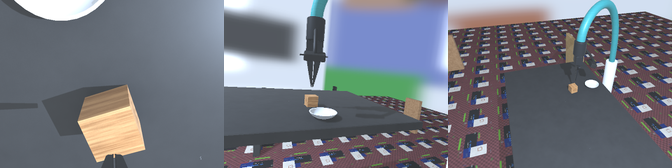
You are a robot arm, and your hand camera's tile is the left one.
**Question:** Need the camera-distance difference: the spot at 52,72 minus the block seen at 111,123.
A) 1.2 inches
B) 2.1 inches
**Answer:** A

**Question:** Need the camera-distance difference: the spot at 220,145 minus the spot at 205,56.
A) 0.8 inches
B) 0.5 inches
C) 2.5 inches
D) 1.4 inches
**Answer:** D

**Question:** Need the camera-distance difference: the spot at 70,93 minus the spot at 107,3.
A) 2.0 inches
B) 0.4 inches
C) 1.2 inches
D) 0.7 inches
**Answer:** C

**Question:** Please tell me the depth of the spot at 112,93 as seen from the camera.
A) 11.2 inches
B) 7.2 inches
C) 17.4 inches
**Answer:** B

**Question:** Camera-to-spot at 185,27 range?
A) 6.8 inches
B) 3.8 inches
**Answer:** A

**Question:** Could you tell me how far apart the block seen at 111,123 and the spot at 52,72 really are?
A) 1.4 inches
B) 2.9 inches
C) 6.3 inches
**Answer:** B

